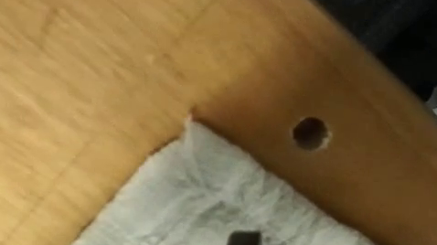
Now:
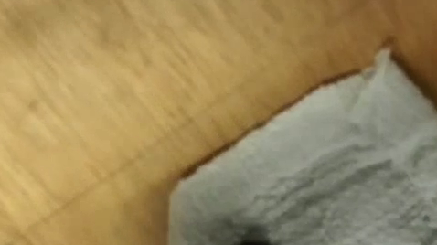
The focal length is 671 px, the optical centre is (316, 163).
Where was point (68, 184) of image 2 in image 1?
out of view
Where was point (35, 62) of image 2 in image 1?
out of view
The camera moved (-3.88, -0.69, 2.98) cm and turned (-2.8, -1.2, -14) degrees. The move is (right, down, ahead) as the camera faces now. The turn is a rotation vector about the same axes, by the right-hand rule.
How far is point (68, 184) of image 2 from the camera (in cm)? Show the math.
Match in image 1: out of view, so can't triangulate
Depth by eye ≈ 14.8 cm
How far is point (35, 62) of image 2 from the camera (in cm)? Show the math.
Match in image 1: out of view, so can't triangulate
Depth by eye ≈ 13.7 cm
